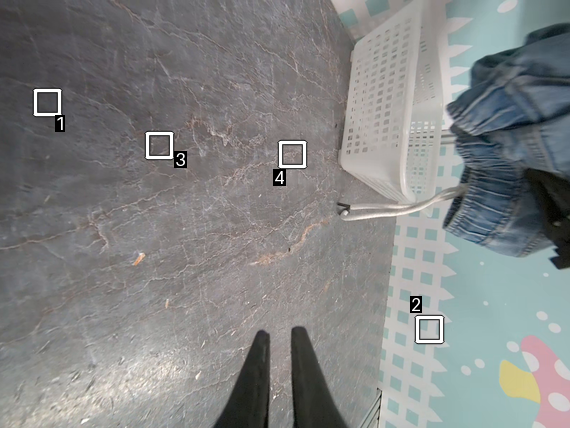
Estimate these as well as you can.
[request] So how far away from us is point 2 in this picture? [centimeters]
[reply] 69.1 cm
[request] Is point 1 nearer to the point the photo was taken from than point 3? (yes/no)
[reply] yes
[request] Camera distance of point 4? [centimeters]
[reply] 28.8 cm
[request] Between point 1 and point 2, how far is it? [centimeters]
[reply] 85.6 cm
